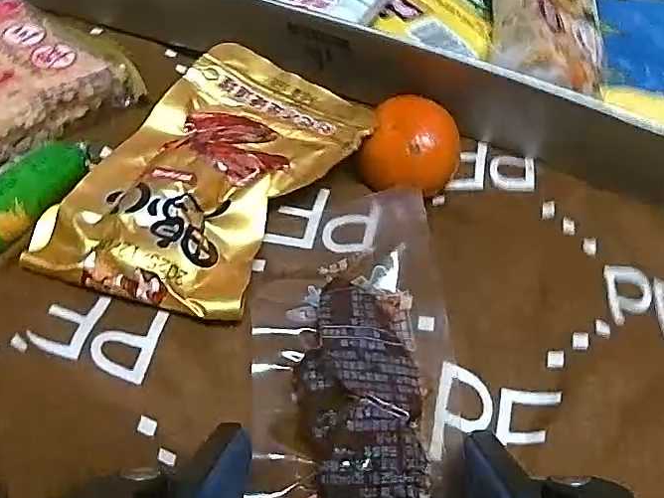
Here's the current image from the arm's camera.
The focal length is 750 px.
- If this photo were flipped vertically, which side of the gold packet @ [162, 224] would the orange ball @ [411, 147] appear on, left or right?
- right
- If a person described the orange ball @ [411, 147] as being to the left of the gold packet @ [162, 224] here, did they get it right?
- no
